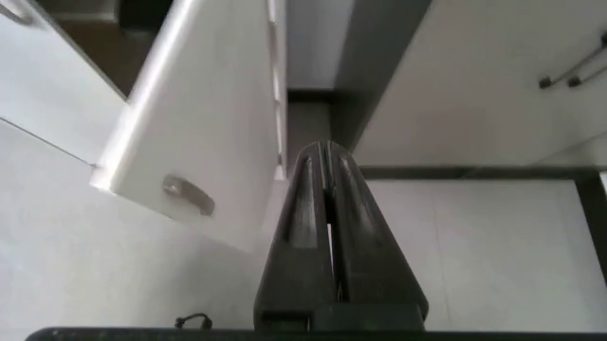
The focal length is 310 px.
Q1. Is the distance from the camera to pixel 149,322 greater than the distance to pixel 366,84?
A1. yes

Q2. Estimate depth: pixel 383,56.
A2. roughly 53.1 centimeters

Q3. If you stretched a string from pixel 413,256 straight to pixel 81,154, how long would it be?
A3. roughly 106.2 centimeters

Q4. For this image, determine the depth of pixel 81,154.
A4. roughly 86.7 centimeters

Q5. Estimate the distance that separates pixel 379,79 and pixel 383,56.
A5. roughly 3.9 centimeters

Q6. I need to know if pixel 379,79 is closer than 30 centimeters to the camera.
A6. no

